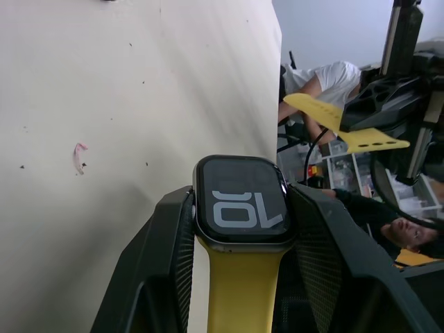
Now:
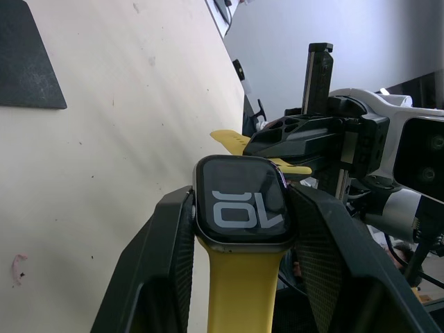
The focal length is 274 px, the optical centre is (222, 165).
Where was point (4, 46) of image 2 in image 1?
out of view
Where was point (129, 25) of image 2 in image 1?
out of view
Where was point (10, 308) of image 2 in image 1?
[75, 194]
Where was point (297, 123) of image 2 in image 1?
moved
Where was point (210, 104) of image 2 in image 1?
[252, 37]
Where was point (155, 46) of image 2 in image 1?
out of view
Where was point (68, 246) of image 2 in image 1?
[124, 147]
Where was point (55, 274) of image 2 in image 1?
[113, 172]
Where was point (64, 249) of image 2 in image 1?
[121, 149]
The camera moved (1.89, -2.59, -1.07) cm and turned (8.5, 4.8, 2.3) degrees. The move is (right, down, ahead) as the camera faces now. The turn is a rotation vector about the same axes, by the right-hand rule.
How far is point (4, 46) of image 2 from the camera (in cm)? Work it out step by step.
Same point in image 1: out of view, so can't triangulate
Estimated depth ≈ 12.1 cm
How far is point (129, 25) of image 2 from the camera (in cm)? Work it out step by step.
Same point in image 1: out of view, so can't triangulate
Estimated depth ≈ 22.9 cm
